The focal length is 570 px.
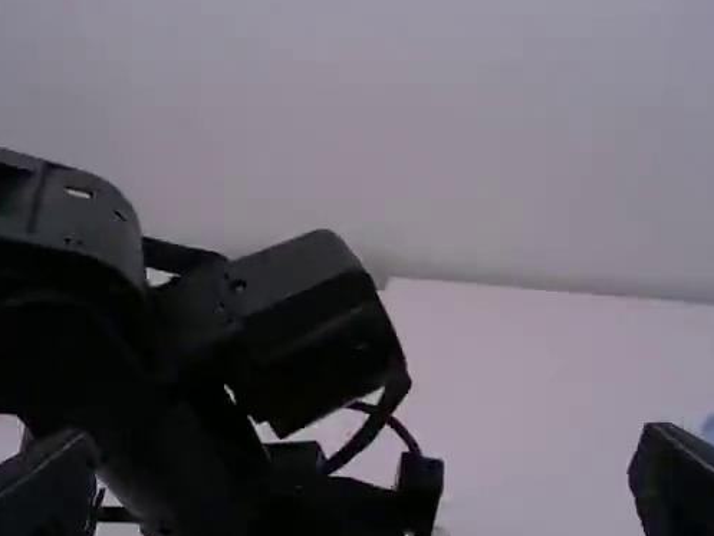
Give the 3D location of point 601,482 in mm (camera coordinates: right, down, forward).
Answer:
(192, 168, 443)

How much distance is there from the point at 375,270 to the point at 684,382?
371mm

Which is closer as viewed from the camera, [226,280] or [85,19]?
[226,280]

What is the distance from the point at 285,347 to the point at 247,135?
1.765ft

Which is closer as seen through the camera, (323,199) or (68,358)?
(68,358)

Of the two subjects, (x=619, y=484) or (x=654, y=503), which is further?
(x=619, y=484)

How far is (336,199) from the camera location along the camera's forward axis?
702 millimetres

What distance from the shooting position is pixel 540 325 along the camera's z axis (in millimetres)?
608

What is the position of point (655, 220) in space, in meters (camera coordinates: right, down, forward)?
(0.325, -0.052, 0.605)

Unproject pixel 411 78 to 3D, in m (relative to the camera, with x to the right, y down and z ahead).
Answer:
(0.059, -0.203, 0.598)

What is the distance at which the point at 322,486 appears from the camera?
0.27m

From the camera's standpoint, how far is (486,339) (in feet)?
1.95

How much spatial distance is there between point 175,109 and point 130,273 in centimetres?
59.0

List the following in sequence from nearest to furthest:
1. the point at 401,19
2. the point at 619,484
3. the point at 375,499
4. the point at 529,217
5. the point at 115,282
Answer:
the point at 115,282 < the point at 375,499 < the point at 619,484 < the point at 401,19 < the point at 529,217

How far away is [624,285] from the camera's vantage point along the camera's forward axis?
656mm

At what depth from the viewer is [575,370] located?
0.55 meters

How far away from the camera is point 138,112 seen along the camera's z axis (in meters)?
0.71

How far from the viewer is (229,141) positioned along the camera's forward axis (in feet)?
2.30

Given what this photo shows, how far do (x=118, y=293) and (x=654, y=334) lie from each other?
0.57 meters

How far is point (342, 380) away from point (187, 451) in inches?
2.42

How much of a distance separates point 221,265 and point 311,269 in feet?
0.12

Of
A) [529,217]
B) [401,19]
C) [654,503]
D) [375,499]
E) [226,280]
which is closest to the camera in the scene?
[654,503]

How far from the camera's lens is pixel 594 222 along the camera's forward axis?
0.63 m
